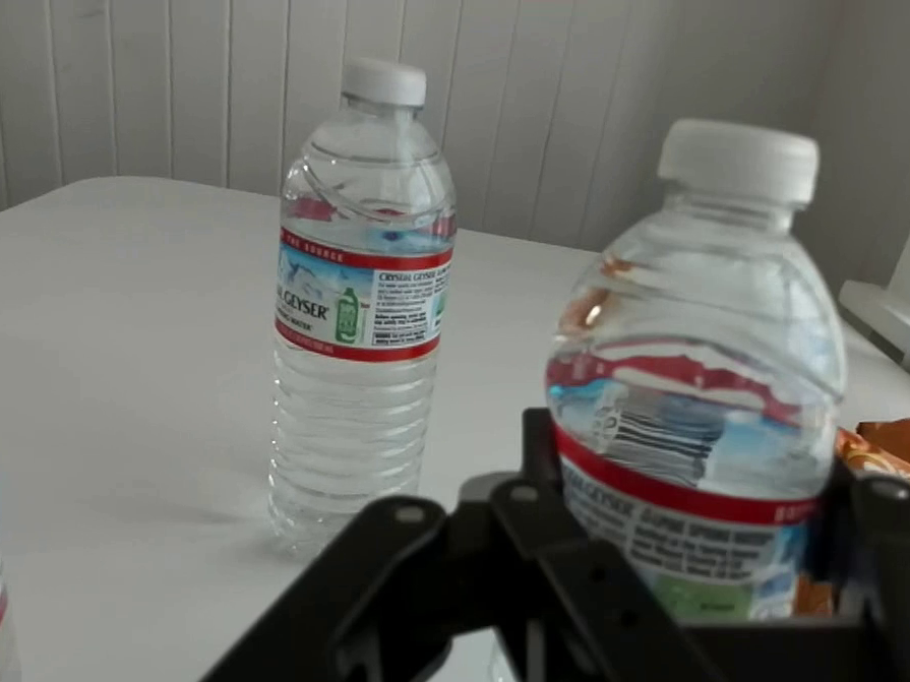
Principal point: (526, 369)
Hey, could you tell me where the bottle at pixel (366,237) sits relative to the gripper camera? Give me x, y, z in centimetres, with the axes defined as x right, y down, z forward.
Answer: (-5.3, -4.4, 24.6)
